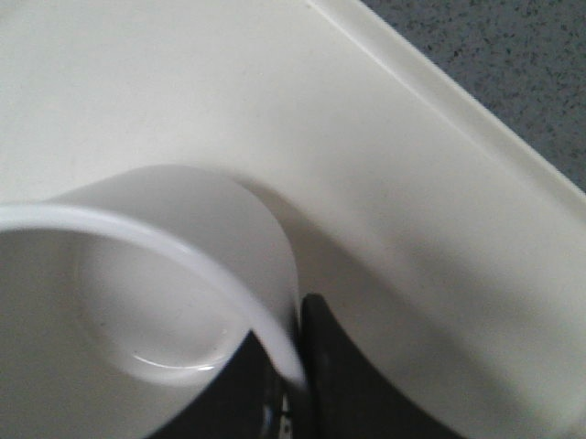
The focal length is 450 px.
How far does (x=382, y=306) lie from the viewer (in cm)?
18.3

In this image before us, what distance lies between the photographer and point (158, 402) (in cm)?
15.1

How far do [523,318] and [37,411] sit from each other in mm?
176

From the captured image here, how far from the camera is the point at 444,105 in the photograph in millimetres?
189

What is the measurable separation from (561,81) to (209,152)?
0.156 meters

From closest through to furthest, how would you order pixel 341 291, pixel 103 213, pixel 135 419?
pixel 103 213, pixel 135 419, pixel 341 291

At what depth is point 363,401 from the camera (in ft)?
0.225

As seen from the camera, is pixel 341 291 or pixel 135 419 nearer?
pixel 135 419

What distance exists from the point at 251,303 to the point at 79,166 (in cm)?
13.2

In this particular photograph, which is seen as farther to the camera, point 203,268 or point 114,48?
point 114,48

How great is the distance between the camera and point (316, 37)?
0.192 metres

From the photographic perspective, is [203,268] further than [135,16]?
No

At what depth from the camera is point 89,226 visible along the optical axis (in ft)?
0.254

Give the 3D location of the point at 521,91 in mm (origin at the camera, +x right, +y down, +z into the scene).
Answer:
(100, -51, 197)

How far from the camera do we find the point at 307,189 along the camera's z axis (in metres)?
0.186

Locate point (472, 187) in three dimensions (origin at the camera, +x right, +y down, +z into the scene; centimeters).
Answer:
(7.6, -0.9, 18.9)

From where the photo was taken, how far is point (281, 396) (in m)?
0.075

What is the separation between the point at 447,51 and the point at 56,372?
19.1 centimetres

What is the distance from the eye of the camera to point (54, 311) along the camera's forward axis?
14.4 centimetres

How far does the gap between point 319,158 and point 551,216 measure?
0.327 ft

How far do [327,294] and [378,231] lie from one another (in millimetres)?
33

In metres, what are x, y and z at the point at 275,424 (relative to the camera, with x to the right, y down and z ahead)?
(-0.002, 0.031, 0.065)

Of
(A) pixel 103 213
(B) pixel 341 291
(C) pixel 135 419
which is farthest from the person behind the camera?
(B) pixel 341 291
